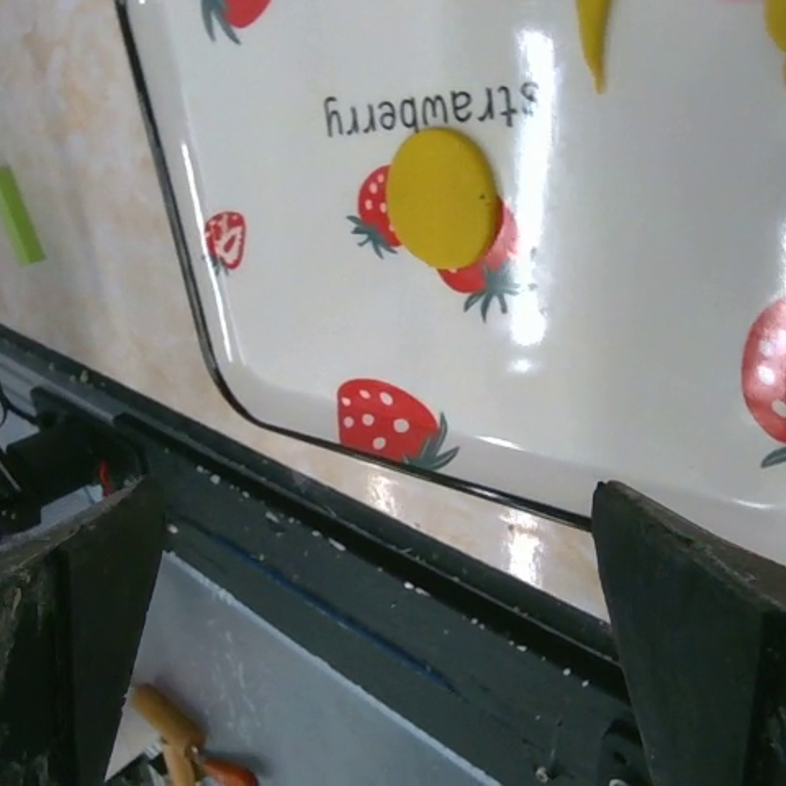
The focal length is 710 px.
<question>Hey, is the round yellow dumpling wrapper within 93 mm of your fingertips right now?
a. No
b. Yes</question>
<answer>a</answer>
